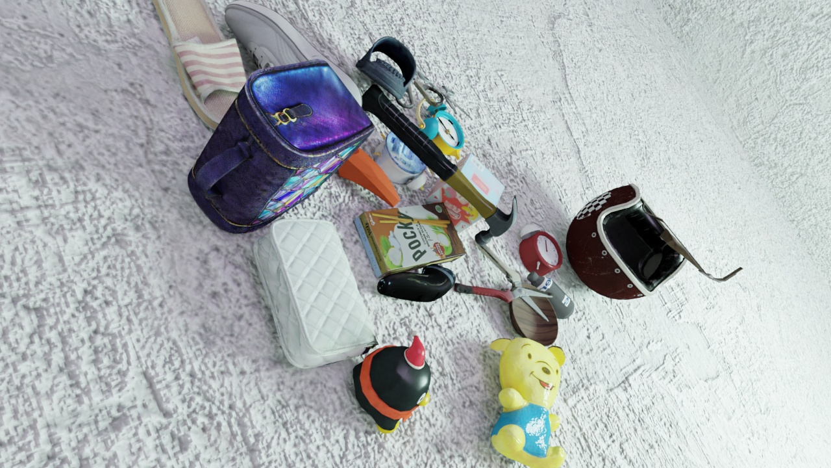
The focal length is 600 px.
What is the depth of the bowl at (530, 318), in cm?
108.3
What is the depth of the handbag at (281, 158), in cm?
76.3
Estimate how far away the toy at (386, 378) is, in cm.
78.5
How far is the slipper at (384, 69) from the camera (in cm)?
102.0
